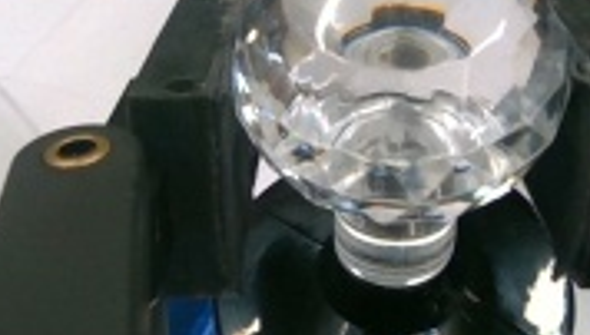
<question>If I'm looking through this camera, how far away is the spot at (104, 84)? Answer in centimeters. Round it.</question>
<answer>34 cm</answer>
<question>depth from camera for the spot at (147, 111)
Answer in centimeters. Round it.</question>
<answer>8 cm</answer>
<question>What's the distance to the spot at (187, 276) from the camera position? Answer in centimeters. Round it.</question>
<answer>9 cm</answer>
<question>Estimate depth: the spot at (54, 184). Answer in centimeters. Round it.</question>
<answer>7 cm</answer>
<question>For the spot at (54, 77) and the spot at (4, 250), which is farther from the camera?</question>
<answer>The spot at (54, 77)</answer>
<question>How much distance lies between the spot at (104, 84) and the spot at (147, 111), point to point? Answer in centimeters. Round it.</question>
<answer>28 cm</answer>
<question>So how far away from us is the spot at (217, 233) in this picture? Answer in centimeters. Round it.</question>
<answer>9 cm</answer>
